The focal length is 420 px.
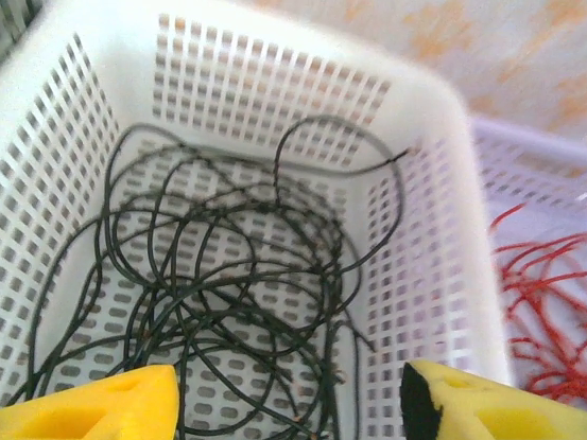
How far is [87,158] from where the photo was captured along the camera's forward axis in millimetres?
262

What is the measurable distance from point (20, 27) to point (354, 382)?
41.6 centimetres

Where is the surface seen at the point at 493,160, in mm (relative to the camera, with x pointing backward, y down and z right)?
(-353, -50, 167)

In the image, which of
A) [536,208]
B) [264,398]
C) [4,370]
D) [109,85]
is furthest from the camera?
[536,208]

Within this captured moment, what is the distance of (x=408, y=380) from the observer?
0.088 m

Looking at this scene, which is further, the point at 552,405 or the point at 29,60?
the point at 29,60

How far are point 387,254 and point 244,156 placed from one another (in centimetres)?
13.5

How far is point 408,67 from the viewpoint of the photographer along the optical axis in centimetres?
29.2

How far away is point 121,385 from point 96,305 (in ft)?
0.626

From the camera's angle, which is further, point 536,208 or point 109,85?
point 536,208

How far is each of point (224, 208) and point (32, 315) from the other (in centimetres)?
13.6

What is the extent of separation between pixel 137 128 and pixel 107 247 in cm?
10.2

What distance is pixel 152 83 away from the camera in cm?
29.9

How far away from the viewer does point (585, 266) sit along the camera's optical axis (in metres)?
0.391

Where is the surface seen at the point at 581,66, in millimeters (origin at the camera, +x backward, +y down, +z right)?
(-340, -123, 230)

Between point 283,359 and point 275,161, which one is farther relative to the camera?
point 275,161

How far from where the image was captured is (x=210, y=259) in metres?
0.284

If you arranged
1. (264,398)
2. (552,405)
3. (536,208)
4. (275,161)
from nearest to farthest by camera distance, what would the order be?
(552,405) < (264,398) < (275,161) < (536,208)

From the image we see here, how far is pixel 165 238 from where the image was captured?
0.281m

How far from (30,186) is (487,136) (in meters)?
0.314

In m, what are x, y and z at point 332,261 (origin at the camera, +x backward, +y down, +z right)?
(-0.295, 0.029, 0.027)

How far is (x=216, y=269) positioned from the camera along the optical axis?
0.264 metres

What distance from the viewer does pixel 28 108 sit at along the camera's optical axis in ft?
0.671
